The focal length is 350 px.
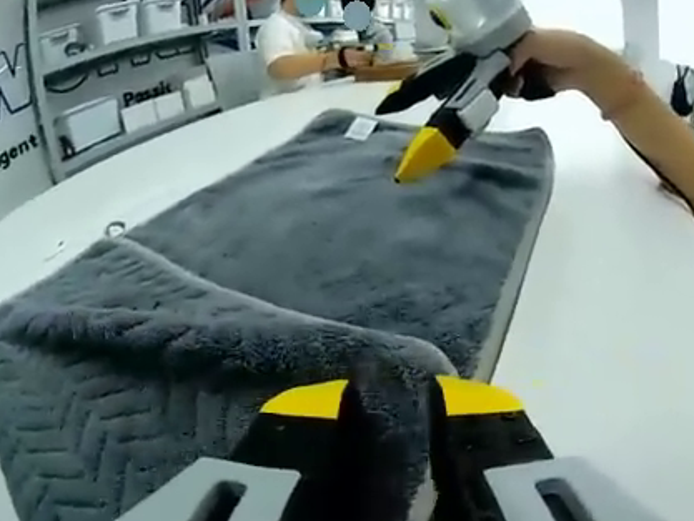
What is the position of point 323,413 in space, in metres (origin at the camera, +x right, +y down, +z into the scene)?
(-0.007, 0.044, 0.095)

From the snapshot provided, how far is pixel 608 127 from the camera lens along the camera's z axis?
410 mm

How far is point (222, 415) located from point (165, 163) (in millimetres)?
551

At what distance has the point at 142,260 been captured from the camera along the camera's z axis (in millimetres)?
232

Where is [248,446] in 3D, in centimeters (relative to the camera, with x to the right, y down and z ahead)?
(-2.6, 4.8, 7.9)

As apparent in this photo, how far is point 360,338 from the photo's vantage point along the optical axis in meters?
0.143

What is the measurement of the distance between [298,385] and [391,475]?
0.168 ft

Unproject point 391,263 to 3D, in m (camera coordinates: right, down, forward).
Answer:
(0.026, 0.002, 0.200)

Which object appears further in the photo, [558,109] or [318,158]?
[558,109]

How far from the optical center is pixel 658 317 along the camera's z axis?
12.5 centimetres

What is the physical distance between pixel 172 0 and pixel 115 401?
242.5 cm

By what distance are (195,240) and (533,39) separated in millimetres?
320

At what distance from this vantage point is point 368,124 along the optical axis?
0.465 meters

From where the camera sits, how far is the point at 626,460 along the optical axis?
8.0cm

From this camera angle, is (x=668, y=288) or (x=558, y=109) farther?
(x=558, y=109)

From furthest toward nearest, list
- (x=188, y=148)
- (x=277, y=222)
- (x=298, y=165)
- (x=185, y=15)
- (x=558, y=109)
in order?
(x=185, y=15) → (x=188, y=148) → (x=558, y=109) → (x=298, y=165) → (x=277, y=222)

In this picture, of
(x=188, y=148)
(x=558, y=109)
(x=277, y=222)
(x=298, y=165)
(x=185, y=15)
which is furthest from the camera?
(x=185, y=15)

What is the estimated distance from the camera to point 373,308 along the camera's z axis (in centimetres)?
17.1

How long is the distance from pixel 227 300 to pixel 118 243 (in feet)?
0.498

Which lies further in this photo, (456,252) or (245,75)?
(245,75)

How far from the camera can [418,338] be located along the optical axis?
0.494 ft

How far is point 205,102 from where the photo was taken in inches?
90.41

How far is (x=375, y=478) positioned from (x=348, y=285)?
4.23 inches
